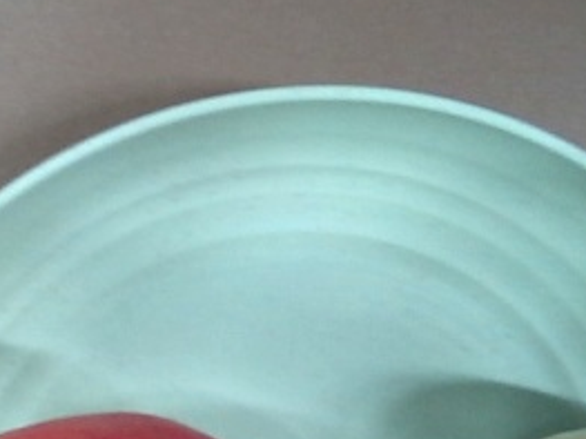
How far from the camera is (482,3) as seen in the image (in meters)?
0.21

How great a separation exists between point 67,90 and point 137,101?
0.052 feet

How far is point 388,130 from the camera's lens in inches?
7.81

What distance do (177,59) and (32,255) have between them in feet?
0.18

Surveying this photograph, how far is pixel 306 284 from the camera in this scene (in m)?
0.20

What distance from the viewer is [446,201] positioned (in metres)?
0.21

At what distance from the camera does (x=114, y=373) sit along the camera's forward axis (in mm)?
196

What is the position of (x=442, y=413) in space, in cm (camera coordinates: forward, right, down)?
(21.3, 3.6, 4.7)

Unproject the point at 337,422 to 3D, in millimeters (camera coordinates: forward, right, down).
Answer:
(208, 11, 49)

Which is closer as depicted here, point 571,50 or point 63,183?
point 63,183

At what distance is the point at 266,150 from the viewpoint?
0.20 meters

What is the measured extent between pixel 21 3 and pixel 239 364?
9.6 cm

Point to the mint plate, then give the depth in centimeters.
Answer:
[290,255], 20.3 centimeters

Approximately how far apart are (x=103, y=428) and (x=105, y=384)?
2.38 inches

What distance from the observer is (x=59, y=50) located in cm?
19.4

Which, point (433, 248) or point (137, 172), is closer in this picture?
point (137, 172)

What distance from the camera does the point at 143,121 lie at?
181 mm

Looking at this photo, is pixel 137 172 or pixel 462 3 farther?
pixel 462 3
